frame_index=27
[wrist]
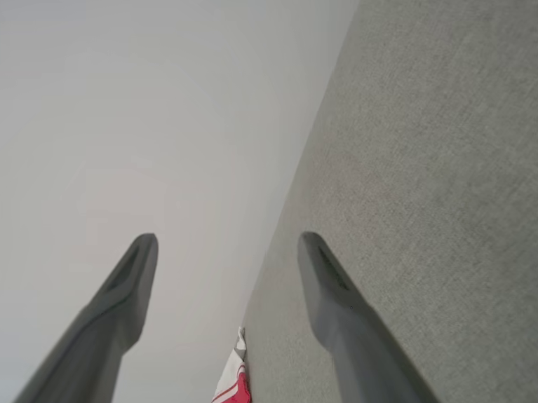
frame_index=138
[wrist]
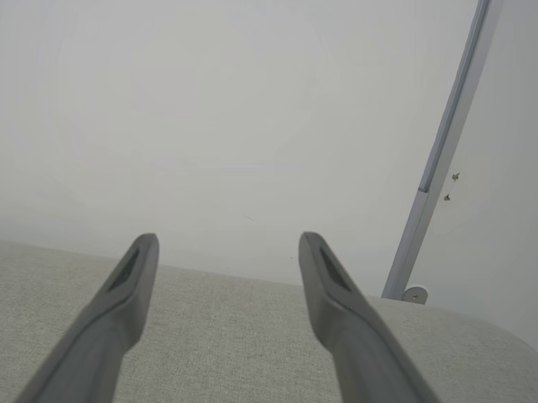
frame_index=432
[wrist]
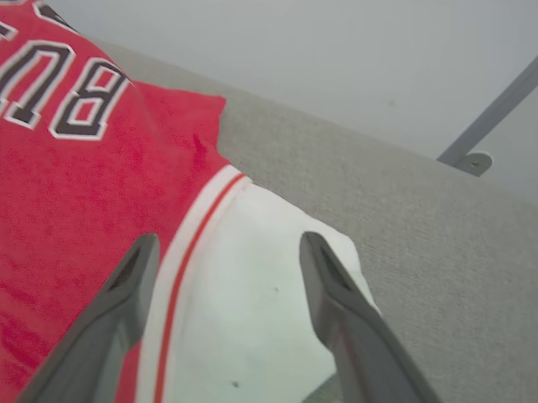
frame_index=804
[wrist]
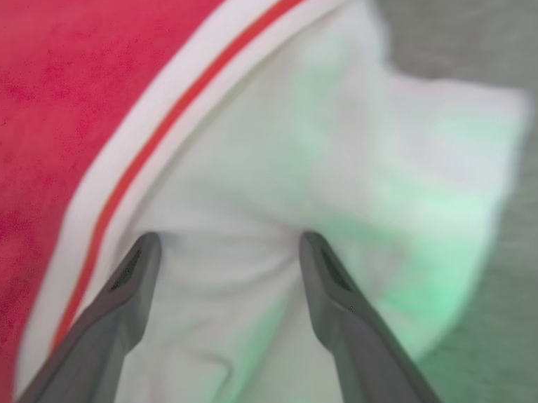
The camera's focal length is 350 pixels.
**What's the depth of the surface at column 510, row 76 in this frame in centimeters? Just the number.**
10.4

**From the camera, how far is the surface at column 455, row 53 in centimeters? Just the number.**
10.4

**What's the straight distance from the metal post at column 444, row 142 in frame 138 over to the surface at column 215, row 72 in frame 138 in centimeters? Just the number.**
37.2

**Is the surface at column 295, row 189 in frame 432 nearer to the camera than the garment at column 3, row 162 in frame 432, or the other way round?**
garment at column 3, row 162 in frame 432

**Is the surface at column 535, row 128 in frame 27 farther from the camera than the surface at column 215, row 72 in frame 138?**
no

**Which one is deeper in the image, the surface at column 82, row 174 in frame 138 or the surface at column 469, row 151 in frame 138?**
surface at column 469, row 151 in frame 138

